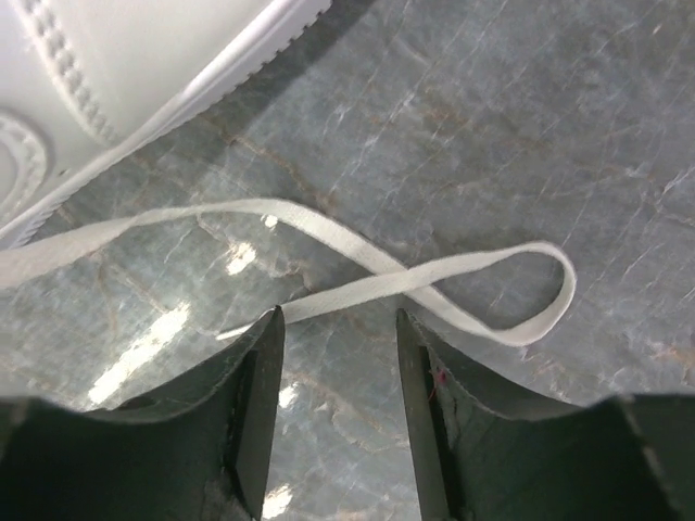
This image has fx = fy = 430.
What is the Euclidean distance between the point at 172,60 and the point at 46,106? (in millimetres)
24 millimetres

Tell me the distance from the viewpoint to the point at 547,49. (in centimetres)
11.2 centimetres

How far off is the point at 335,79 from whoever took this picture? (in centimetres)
11.8 centimetres

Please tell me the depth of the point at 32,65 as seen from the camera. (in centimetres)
6.7 centimetres

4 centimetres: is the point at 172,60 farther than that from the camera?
yep

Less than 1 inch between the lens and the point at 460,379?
nope

